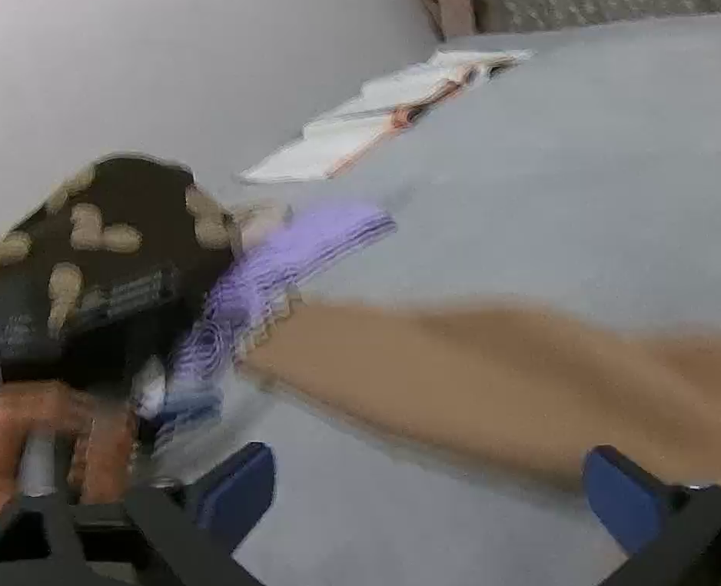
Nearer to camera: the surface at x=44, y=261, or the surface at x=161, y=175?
surface at x=44, y=261
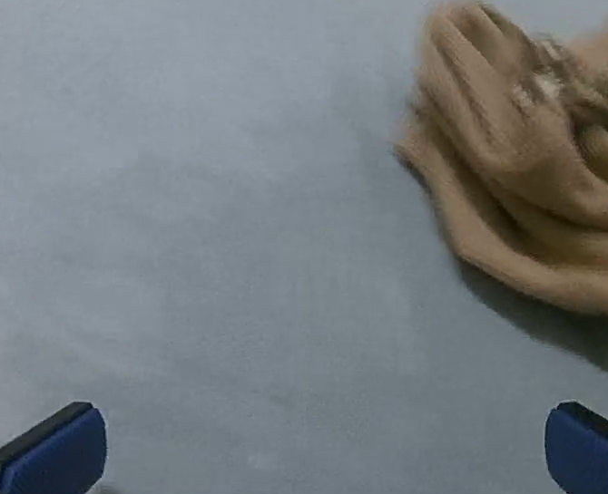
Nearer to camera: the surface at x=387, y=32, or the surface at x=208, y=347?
surface at x=208, y=347
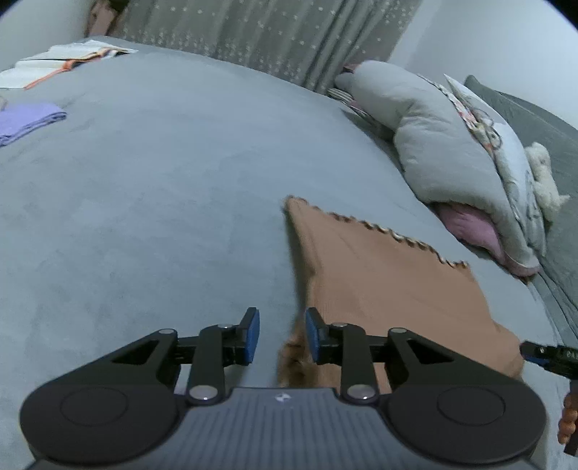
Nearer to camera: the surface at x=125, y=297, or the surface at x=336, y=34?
surface at x=125, y=297
